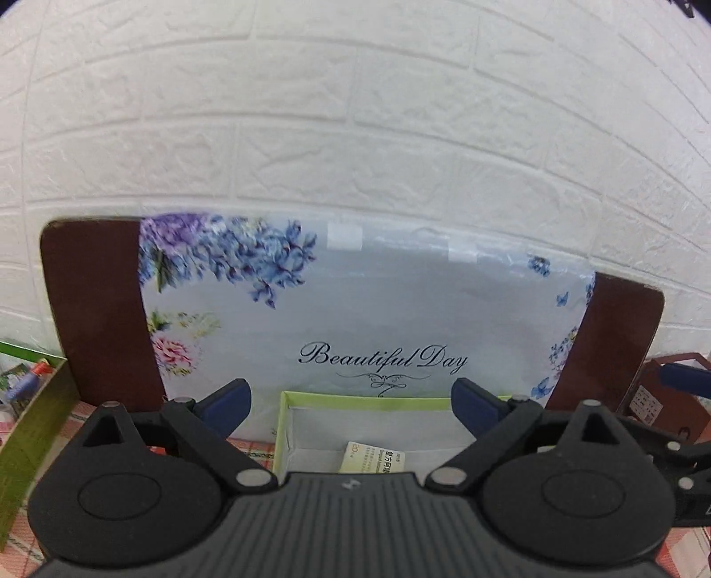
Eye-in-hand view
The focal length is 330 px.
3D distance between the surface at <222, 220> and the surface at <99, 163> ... 158 mm
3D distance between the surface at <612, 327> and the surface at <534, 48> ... 353 mm
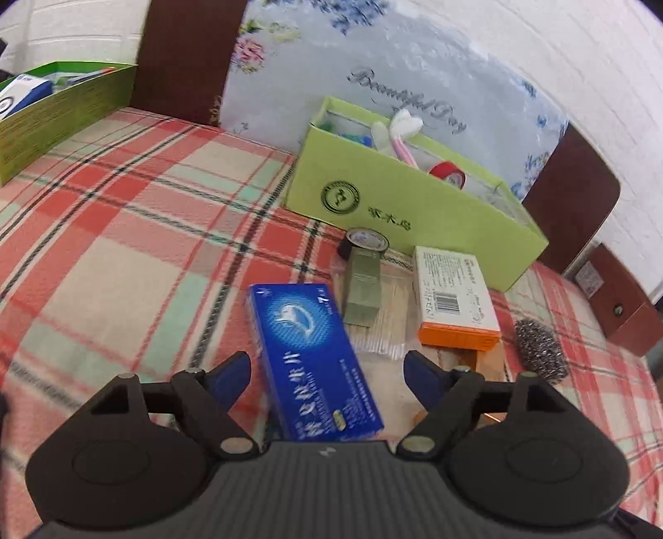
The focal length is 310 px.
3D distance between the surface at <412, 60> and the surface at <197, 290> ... 361 mm
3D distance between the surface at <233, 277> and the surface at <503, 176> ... 412 mm
